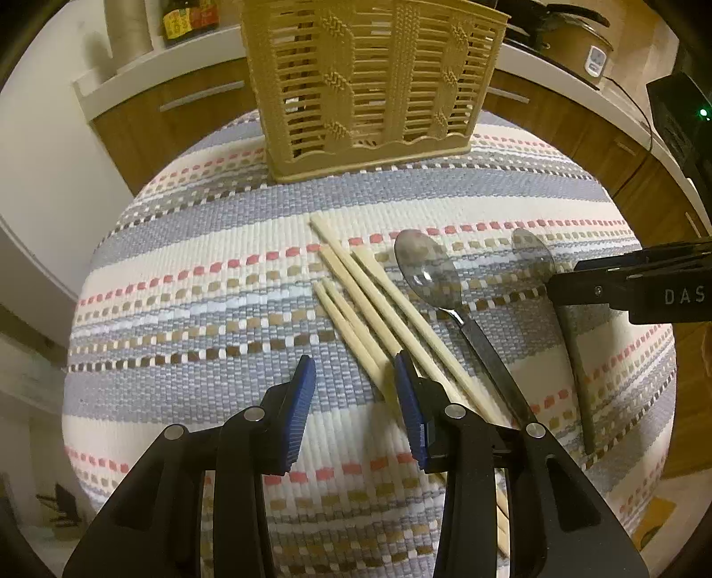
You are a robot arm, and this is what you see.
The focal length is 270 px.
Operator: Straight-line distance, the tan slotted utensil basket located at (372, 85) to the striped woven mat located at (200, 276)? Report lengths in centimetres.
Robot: 16.6 cm
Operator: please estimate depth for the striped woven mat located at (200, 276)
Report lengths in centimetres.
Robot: 15.6 cm
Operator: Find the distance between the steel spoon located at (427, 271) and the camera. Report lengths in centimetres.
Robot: 16.0 cm
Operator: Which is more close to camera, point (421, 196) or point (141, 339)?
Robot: point (141, 339)
